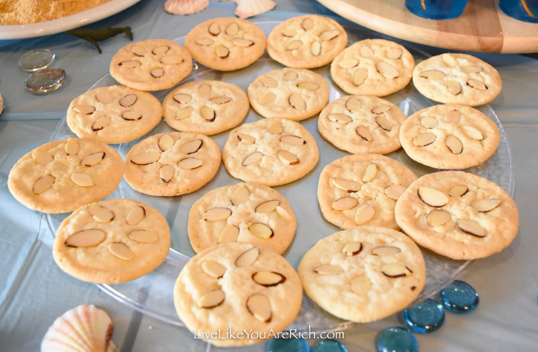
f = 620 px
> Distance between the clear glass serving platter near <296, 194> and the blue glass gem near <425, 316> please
112 millimeters
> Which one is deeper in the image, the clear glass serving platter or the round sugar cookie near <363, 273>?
the clear glass serving platter
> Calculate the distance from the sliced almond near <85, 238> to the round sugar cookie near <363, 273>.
157 millimeters
